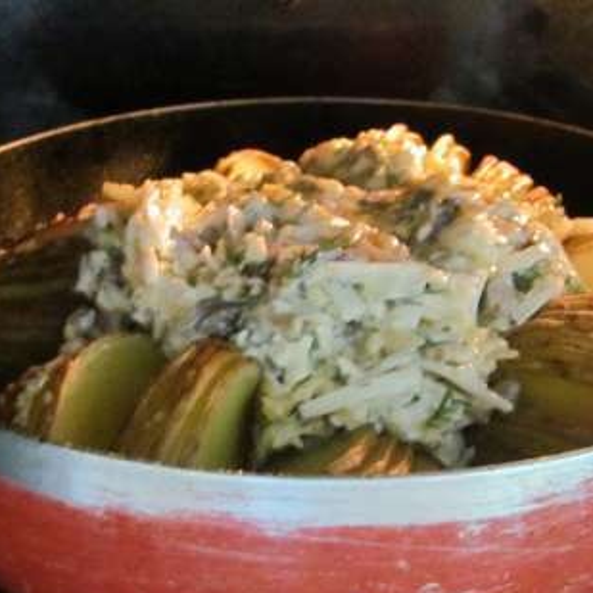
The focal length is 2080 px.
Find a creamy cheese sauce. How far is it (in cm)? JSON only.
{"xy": [338, 279], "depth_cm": 48.6}
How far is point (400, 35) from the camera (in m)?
0.664
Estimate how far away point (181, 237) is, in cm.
51.5
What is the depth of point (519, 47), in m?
0.667
